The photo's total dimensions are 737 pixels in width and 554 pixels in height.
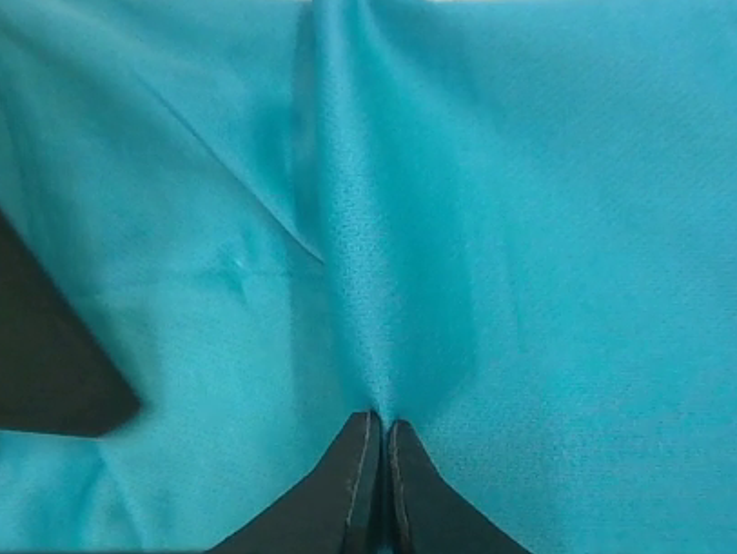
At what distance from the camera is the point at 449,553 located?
75mm

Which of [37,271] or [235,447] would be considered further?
[235,447]

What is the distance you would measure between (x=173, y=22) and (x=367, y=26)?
51 millimetres

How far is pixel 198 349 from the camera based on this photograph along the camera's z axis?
0.580 ft

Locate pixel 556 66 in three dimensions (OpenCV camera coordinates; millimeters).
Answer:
(46, -51, 178)

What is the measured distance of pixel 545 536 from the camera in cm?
16.1

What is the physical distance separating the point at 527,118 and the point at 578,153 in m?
0.01

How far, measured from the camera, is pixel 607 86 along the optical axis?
0.18m

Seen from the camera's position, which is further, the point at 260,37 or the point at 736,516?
the point at 260,37

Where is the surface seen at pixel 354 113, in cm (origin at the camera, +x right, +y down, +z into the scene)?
(-0.3, -3.7, 16.8)

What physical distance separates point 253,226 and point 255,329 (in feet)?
0.09

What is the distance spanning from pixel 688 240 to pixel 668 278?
1.1cm

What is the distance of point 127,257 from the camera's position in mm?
177

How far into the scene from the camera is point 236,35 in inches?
7.39

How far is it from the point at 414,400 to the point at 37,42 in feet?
0.41

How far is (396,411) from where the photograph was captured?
6.01 inches

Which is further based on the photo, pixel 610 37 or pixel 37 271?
pixel 610 37

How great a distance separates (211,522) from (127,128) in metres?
0.10

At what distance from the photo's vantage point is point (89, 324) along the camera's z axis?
0.573ft

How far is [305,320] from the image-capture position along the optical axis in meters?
0.18

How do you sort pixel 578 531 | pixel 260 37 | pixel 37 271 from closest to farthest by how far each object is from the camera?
pixel 37 271 < pixel 578 531 < pixel 260 37

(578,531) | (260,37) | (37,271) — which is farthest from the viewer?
(260,37)

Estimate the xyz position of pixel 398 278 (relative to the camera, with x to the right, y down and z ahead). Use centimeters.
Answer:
(0.7, 0.1, 16.3)
